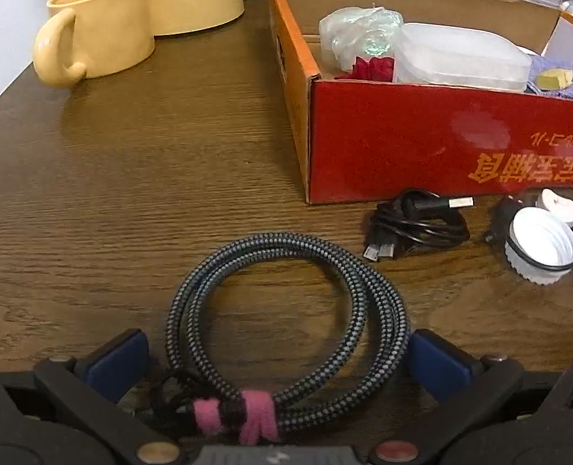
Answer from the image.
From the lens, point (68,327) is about 15.8cm away.
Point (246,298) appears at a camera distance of 17.1cm.
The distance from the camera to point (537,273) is 17.0cm.
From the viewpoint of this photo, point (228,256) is 17.0cm away.
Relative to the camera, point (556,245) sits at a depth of 17.1cm.
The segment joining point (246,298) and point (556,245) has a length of 15.3cm.
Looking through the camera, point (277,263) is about 18.3cm away.
